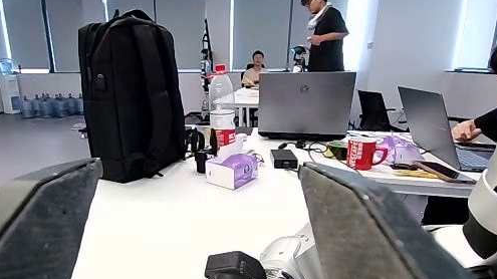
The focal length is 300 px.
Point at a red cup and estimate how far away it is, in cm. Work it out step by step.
Location: (361, 148)
Opposite edges: (367, 137), (367, 170)
Apparent size = 170 − 137 = 33 px
Real size ≈ 9.3 cm
Distance = focal length × real size / apparent size = 300 × 9.3 / 33 = 84.5 cm
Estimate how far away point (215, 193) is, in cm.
74.4
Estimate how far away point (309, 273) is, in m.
0.29
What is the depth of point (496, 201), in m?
0.28
